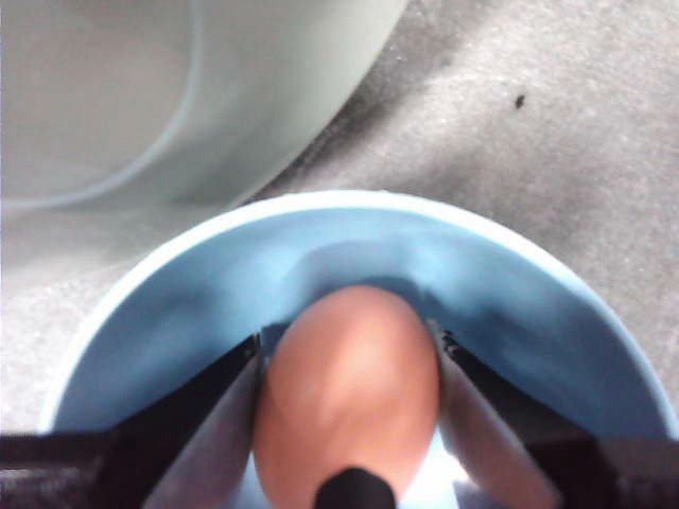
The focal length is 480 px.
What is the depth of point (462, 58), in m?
0.140
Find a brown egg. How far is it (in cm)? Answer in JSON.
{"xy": [350, 395], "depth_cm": 9.8}
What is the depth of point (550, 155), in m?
0.137
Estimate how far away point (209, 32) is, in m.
0.147
